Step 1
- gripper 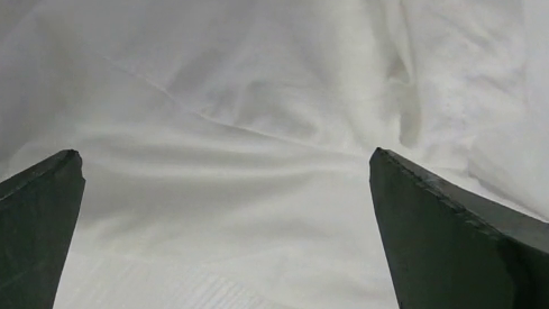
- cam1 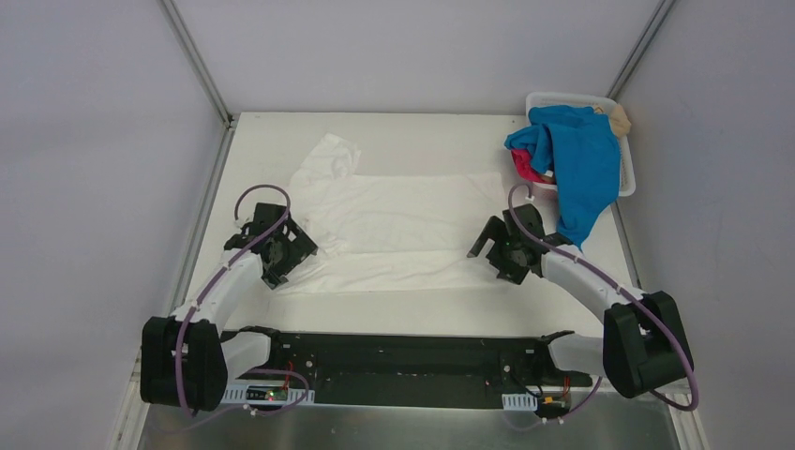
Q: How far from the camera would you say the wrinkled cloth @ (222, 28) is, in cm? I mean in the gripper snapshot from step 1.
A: 15.8
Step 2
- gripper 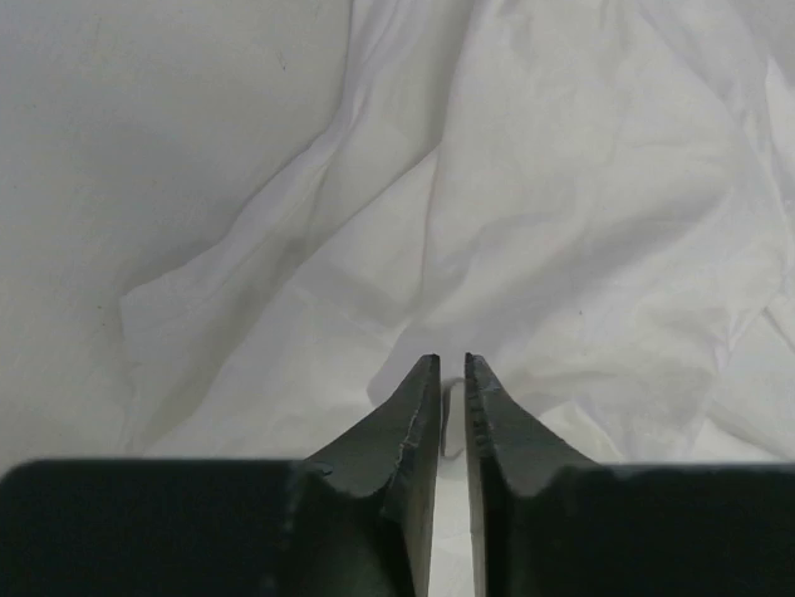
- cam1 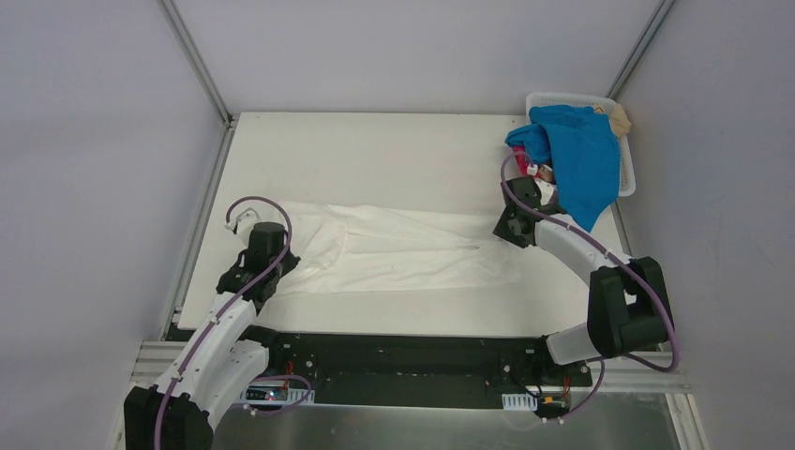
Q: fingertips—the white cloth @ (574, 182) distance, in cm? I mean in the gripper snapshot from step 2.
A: 11.1
